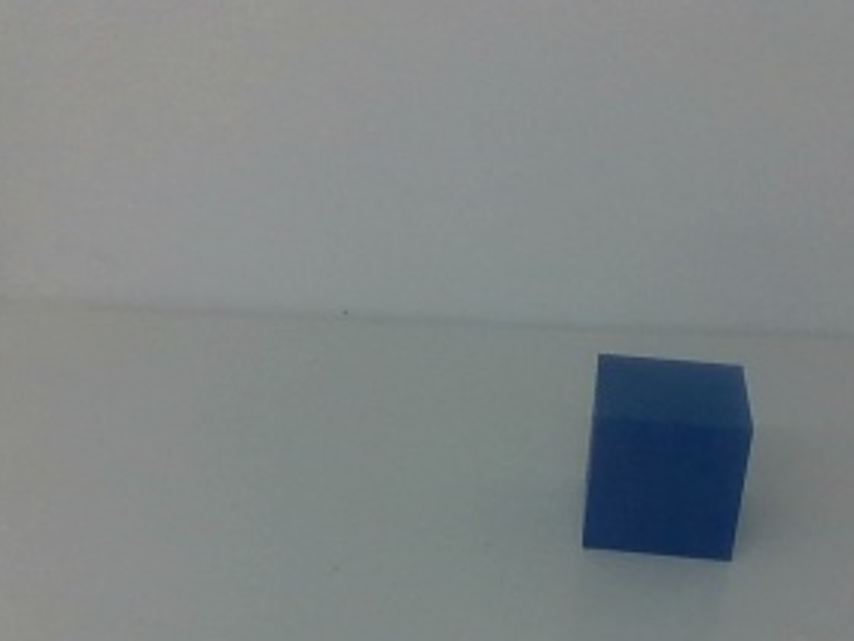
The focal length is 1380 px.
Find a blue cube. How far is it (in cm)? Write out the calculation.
Pixel: (669, 404)
Endpoints: (660, 554), (678, 360)
Apparent size = sqrt((678 - 660)**2 + (554 - 360)**2) = 195 px
Real size ~ 6.7 cm
Distance from the camera = focal length * real size / apparent size = 1380 * 6.7 / 195 = 47.4 cm
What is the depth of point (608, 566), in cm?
46.4
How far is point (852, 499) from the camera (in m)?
0.511
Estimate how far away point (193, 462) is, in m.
0.519
